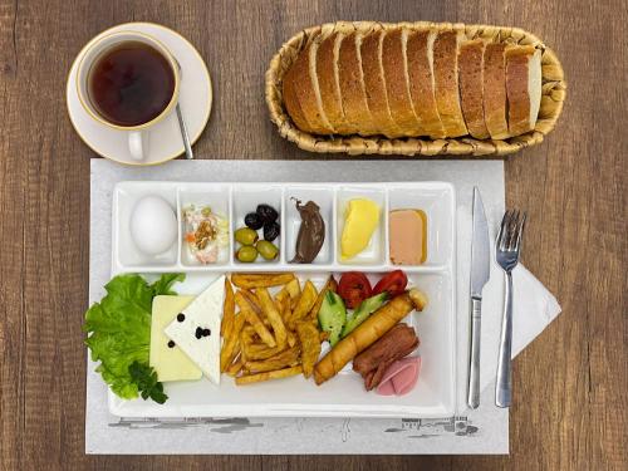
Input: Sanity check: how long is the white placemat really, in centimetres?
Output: 41.3
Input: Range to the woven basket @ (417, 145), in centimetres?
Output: 86.6
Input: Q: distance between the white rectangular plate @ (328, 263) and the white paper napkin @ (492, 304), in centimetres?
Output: 17.5
